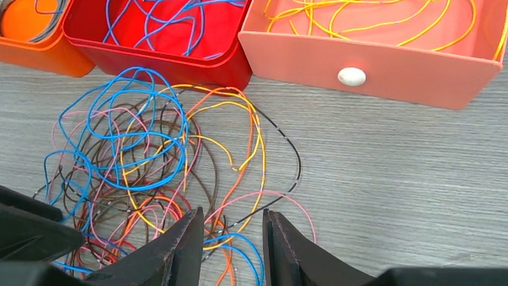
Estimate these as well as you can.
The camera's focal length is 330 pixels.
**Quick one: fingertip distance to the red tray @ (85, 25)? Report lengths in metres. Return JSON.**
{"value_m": 0.307}

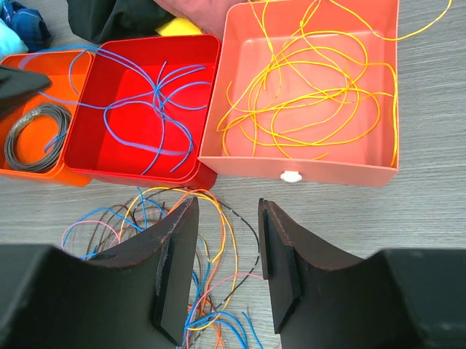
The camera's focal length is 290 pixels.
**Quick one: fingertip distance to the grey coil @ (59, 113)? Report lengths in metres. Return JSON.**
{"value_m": 0.417}

